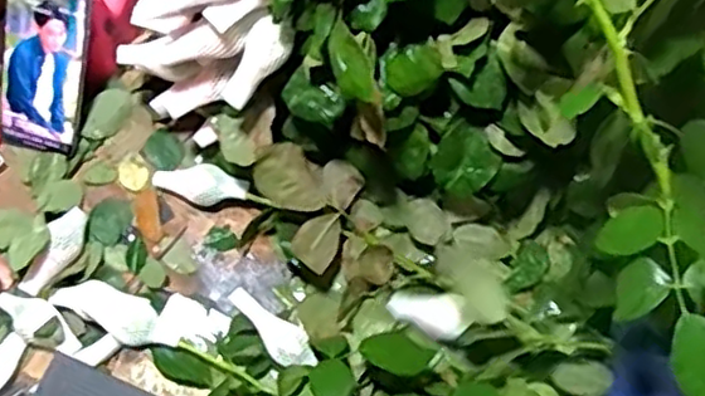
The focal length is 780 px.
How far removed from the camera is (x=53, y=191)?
0.658 metres

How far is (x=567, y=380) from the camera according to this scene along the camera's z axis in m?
0.604

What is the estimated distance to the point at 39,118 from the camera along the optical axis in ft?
2.189

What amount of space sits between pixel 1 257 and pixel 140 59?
0.690ft

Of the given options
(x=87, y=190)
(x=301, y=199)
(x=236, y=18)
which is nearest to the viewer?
(x=236, y=18)

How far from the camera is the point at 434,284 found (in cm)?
65.5

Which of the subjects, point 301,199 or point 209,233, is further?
point 209,233

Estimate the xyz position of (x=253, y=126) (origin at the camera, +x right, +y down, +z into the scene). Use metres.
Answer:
(-0.080, -0.058, 0.622)

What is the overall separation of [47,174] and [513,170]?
40.1cm

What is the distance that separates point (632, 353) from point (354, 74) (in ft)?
0.811

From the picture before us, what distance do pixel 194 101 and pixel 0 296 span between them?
0.231 m

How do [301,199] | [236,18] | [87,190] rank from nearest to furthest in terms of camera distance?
[236,18] < [301,199] < [87,190]

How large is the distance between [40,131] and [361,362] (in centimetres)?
35.0

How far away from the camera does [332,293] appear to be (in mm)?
656

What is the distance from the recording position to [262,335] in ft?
1.967

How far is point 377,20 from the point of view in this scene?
552mm

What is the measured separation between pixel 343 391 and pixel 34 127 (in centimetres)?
36.4

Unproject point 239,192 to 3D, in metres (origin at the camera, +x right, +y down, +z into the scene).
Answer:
(-0.098, -0.004, 0.667)

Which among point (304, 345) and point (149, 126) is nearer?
point (304, 345)

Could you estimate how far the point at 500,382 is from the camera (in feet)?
2.059

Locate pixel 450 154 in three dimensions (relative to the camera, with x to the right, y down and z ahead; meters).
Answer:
(0.073, -0.034, 0.621)

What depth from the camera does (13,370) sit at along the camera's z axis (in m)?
0.610

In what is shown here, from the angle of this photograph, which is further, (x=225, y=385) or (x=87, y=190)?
(x=87, y=190)
